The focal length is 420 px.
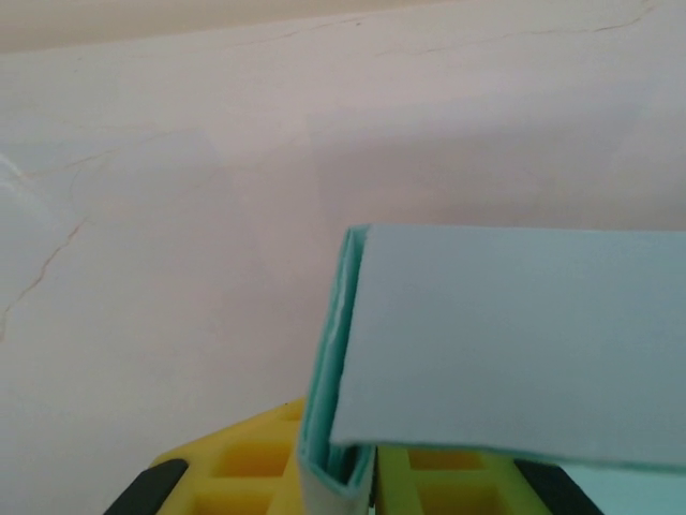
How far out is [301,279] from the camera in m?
0.238

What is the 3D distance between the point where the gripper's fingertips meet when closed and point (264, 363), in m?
0.129

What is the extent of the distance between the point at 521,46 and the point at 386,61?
108mm

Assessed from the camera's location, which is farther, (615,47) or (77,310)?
(615,47)

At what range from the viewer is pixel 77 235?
0.272m

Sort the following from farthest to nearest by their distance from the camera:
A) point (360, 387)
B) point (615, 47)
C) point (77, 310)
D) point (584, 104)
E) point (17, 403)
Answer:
1. point (615, 47)
2. point (584, 104)
3. point (77, 310)
4. point (17, 403)
5. point (360, 387)

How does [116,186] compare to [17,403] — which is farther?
[116,186]

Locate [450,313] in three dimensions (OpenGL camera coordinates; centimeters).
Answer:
(1.7, -0.9, -6.6)

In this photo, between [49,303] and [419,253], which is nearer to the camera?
[419,253]

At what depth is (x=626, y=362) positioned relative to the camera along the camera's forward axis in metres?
0.059

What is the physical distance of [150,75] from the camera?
0.361 metres

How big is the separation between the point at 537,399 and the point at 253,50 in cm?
38.2

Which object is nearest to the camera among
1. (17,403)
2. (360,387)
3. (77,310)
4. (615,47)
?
(360,387)

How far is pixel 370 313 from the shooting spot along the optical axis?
2.65 inches

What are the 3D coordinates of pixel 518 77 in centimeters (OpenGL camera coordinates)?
(13.1, 13.4, -31.3)

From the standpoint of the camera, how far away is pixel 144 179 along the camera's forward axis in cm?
29.3

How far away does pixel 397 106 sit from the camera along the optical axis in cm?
30.9

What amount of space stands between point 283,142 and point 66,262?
6.31 inches

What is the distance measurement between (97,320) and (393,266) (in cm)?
22.4

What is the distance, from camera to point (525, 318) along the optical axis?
0.211 feet

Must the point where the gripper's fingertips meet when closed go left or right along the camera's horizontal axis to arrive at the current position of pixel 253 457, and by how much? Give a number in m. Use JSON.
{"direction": "left", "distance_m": 0.017}

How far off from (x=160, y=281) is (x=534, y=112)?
0.889 ft

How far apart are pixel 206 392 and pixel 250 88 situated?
24.0 centimetres

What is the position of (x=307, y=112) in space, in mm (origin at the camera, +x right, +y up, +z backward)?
(-27, 108, -315)

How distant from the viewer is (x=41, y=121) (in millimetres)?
342

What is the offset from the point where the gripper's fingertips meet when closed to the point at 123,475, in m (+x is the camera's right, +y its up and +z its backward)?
(-0.102, -0.065, -0.098)

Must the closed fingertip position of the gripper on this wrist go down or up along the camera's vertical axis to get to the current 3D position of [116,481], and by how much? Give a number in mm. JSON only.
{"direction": "down", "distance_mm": 67}
